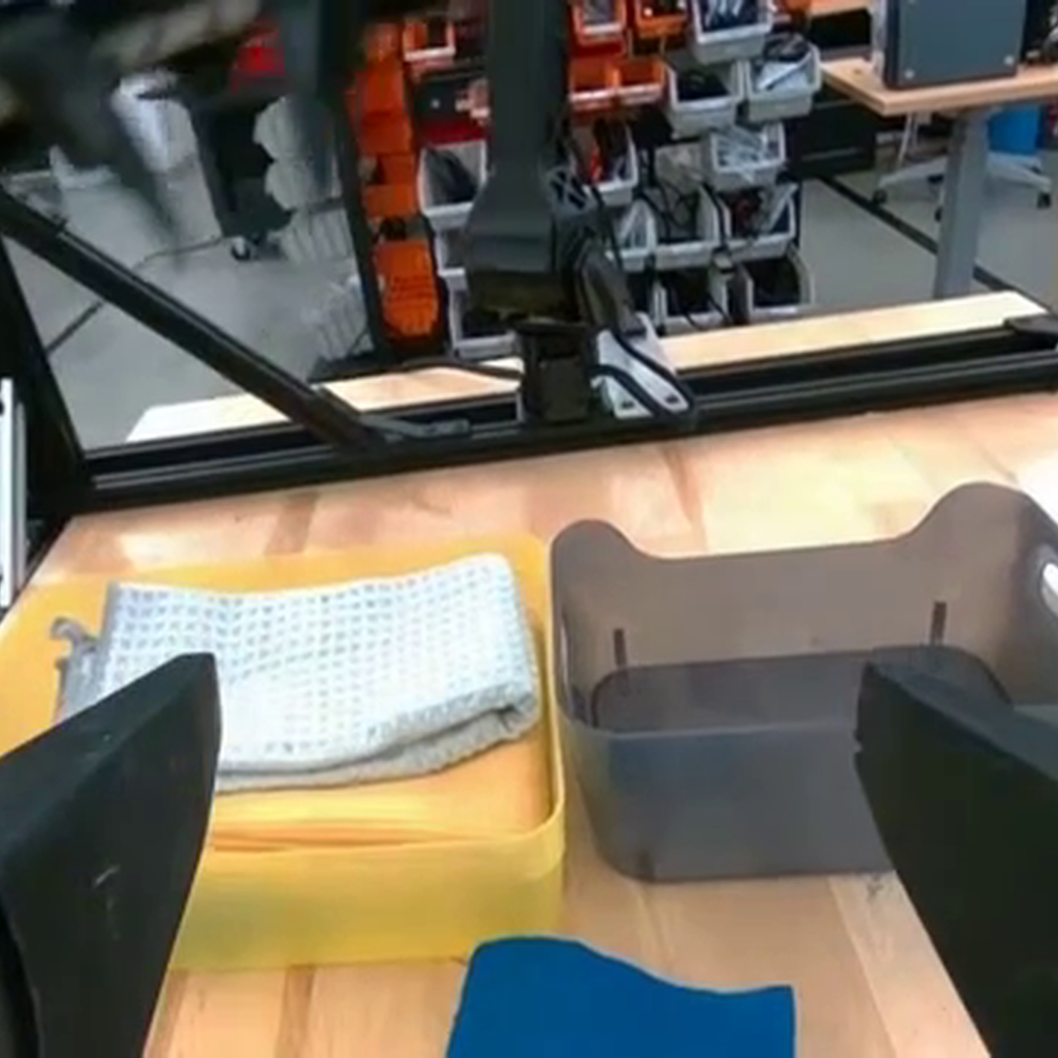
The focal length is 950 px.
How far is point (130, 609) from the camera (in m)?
0.399
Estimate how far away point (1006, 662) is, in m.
0.403
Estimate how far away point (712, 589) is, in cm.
42.9
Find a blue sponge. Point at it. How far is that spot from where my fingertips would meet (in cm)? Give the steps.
Where the fingertips would meet: pixel (546, 698), depth: about 10.9 cm
Blue sponge: pixel (556, 1000), depth: about 29.7 cm
Ahead = object depth - fingertip depth = 29.7 - 10.9 = 18.8 cm
Right of the fingertips: about 2.2 cm
Down from the fingertips: about 12.8 cm
Total distance = sqrt(ahead^2 + right^2 + down^2) = sqrt(18.8^2 + 2.2^2 + 12.8^2) = 22.8 cm
